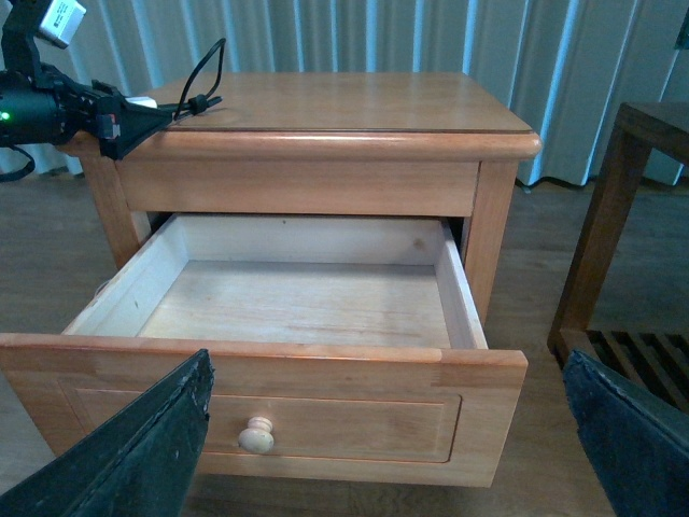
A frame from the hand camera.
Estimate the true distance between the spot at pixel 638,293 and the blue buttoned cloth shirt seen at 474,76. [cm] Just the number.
can't see any blue buttoned cloth shirt
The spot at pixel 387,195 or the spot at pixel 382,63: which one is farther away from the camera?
spot at pixel 382,63
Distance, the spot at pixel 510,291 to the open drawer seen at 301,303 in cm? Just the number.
69.0
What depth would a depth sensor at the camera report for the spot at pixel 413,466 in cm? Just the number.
34.2
